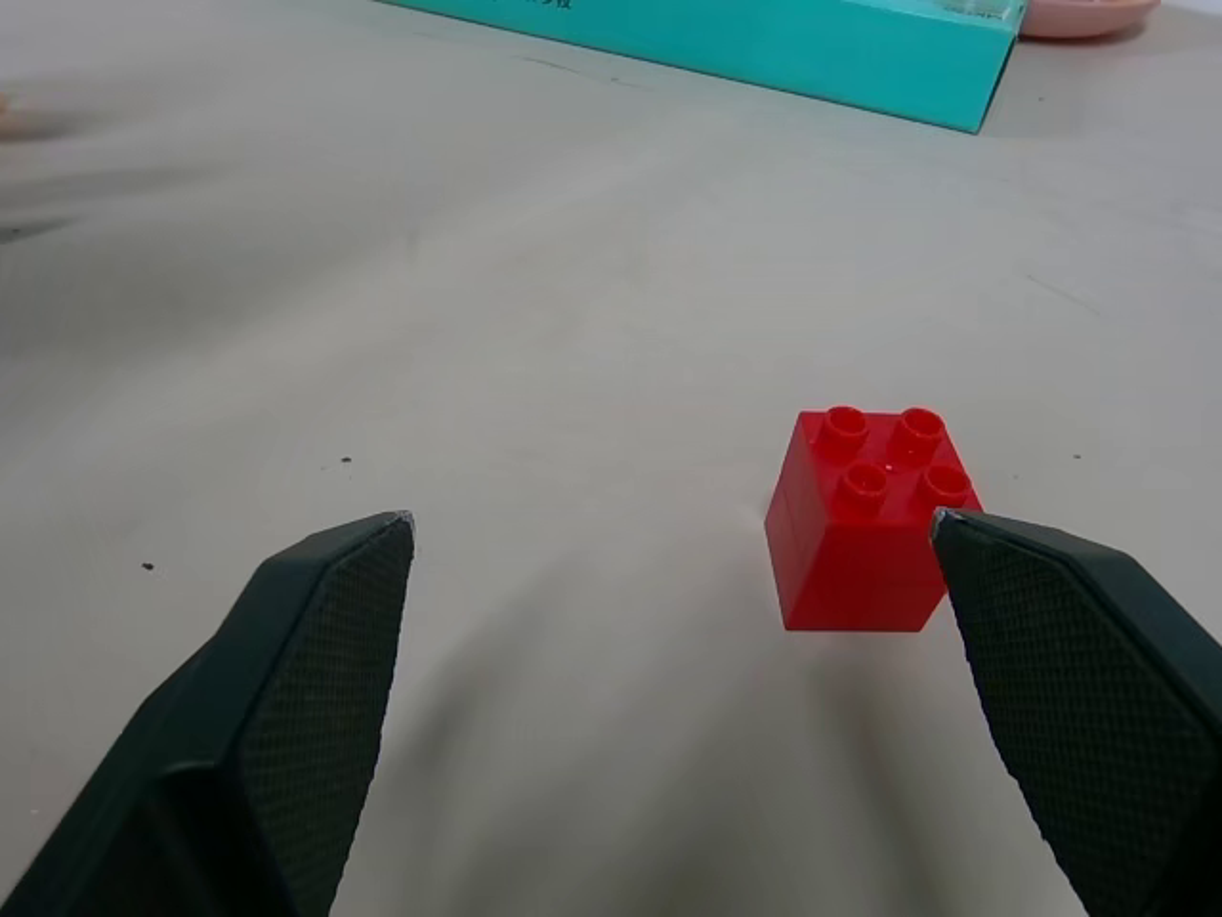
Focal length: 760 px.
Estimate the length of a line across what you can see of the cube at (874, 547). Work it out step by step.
Real span ≈ 4.3 cm
Edge pixels: (874, 413), (874, 631)
Apparent span = 631 - 413 = 218 px
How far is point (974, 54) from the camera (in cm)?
33.8
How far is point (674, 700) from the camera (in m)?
0.139
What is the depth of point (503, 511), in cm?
17.1
